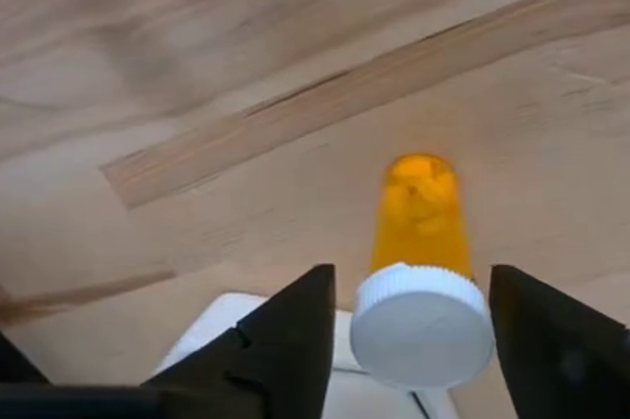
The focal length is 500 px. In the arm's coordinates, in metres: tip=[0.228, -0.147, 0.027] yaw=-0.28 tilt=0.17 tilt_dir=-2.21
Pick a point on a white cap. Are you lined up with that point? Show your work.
White cap: pixel (422, 327)
Where the gripper would land: (422, 289)
Error right in the image: about 0.000 m
Error up in the image: about 0.007 m (measured parallel to the ground, though from here the point appears below the landing spot)
Image right, in the arm's axes = (cos(yaw), sin(yaw)) = (cos(-0.28), sin(-0.28)) = (0.961, -0.276)
Image up, in the arm's axes = (-sin(yaw), cos(yaw)) = (0.276, 0.961)
Move = error right * image right + error up * image up = 0.000 * (0.961, -0.276) + 0.007 * (0.276, 0.961) = (0.002, 0.007) m
New position = tip + move = (0.228, -0.147) + (0.002, 0.007) = (0.230, -0.140) m
Distance to move = sqrt(0.002^2 + 0.007^2) = 0.007 m
Lined up (within 0.02 m)? 0.007 < 0.02, so yes
